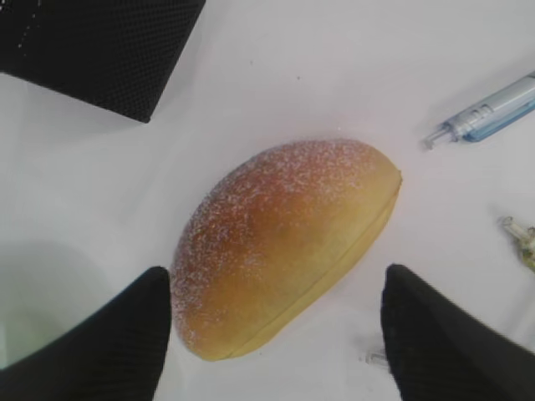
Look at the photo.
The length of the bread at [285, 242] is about 10.4 centimetres.
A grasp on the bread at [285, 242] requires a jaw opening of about 5.8 centimetres.
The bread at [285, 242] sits 14.3 centimetres from the camera.
